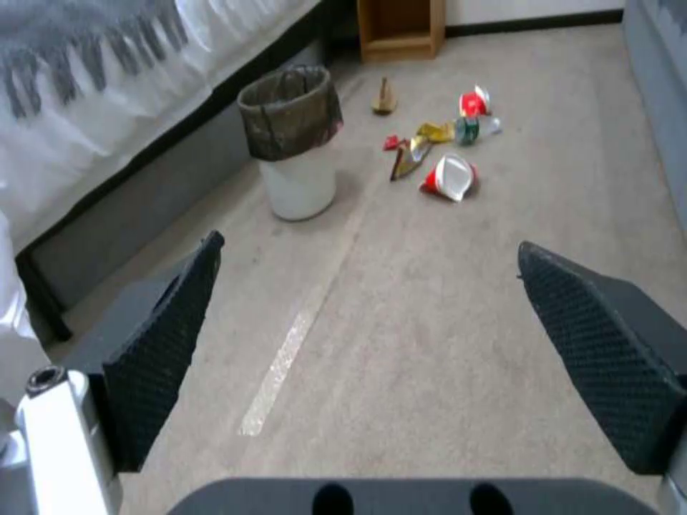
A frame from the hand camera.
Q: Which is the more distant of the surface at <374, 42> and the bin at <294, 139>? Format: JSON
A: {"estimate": "surface at <374, 42>"}
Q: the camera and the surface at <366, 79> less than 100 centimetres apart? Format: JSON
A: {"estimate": false}
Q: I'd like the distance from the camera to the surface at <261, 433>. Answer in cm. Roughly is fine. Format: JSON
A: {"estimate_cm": 58}
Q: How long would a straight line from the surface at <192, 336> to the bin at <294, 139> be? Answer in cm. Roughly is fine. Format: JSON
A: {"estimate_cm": 80}
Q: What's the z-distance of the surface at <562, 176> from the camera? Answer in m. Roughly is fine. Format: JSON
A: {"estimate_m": 0.91}
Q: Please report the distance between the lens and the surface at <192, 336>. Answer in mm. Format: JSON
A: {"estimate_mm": 99}
